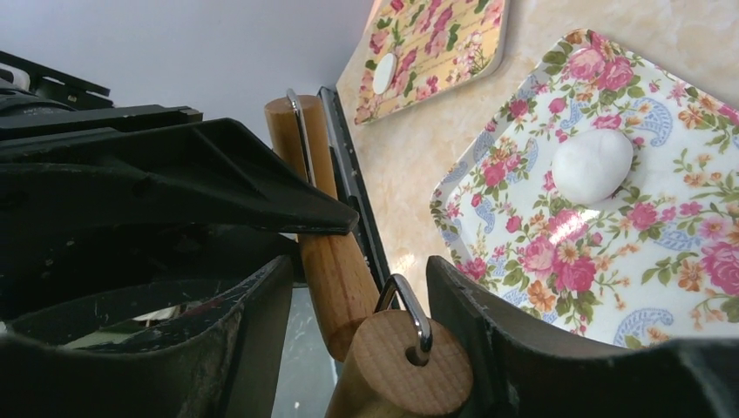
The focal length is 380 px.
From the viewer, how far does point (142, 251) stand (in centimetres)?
15.5

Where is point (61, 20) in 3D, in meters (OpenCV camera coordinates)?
(-0.542, -0.337, 0.655)

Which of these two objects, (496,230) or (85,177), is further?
(496,230)

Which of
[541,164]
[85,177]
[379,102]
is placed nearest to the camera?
[85,177]

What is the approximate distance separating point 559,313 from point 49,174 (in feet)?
0.98

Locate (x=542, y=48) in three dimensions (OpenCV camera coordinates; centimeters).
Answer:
(16.2, -15.4, 35.1)

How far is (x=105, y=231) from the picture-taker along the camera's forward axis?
14.5 centimetres

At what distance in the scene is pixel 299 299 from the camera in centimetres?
66.2

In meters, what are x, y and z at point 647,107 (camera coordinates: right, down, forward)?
(0.192, -0.072, 0.257)

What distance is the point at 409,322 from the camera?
0.09m

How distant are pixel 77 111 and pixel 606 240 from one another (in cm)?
30.4

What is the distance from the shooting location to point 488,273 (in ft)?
1.11

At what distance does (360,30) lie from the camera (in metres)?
0.78

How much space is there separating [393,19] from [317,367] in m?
0.56

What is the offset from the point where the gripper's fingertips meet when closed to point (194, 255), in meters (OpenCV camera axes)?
(-0.071, -0.002, 0.012)

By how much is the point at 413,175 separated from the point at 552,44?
0.21m

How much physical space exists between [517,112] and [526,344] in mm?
326

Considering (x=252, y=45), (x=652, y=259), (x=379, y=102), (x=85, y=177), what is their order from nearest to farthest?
(x=85, y=177), (x=652, y=259), (x=379, y=102), (x=252, y=45)

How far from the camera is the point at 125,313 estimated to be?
141mm

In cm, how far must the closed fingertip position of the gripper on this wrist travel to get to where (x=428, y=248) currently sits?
28.1

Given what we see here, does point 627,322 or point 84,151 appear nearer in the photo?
point 84,151

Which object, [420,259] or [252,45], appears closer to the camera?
[420,259]

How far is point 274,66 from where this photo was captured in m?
0.80

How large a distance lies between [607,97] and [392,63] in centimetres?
35.0

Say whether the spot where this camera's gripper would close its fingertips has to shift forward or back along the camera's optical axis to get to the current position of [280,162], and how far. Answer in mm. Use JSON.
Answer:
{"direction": "forward", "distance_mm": 21}

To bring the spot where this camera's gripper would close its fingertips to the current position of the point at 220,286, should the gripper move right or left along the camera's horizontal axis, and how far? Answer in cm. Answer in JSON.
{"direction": "left", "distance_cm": 5.8}

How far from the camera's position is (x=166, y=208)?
0.13 metres
